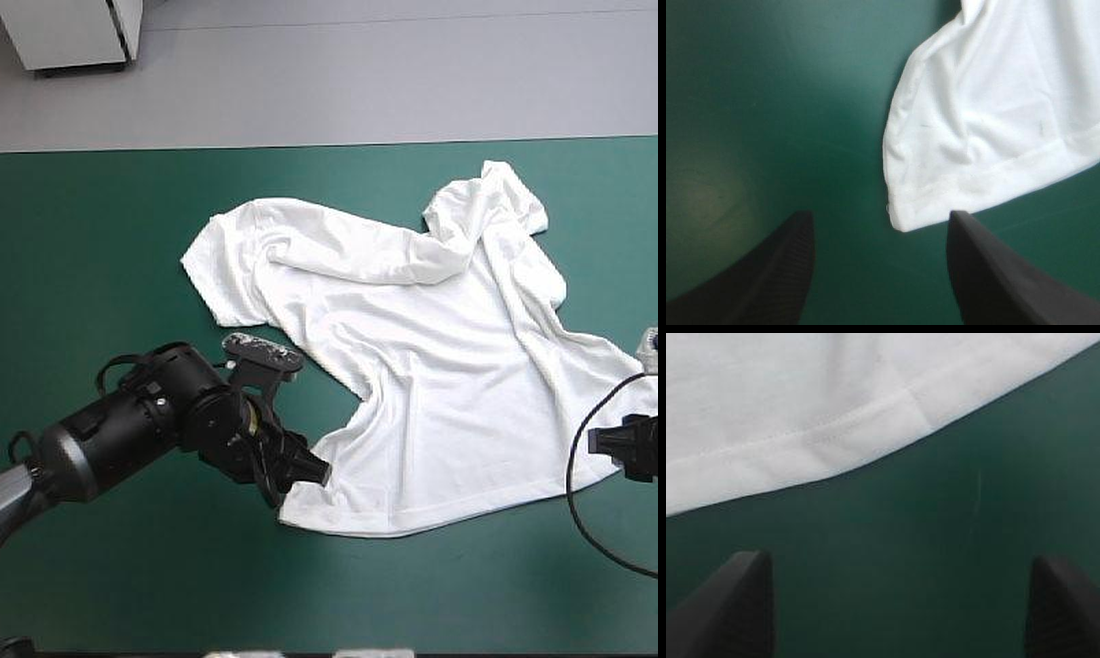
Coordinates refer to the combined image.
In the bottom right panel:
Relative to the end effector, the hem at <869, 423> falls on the left.
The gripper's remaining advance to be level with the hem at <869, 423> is 13.4 cm.
